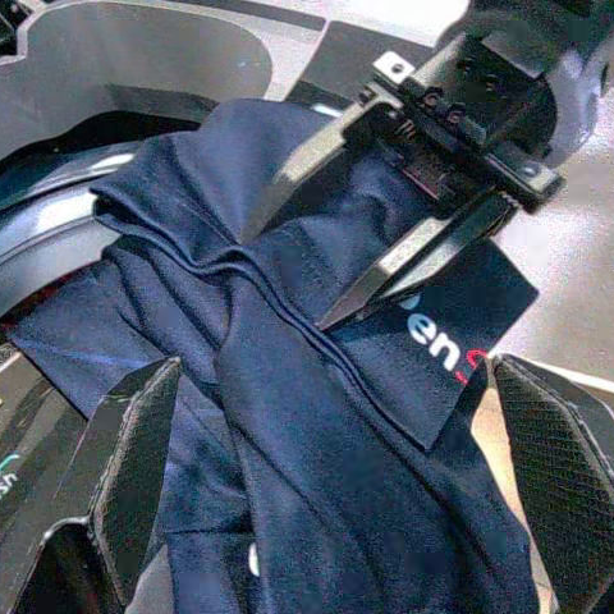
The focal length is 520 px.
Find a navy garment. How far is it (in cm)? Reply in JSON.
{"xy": [325, 448], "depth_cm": 15.4}
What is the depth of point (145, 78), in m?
0.42
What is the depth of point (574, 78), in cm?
15.9
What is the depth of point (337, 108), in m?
0.27
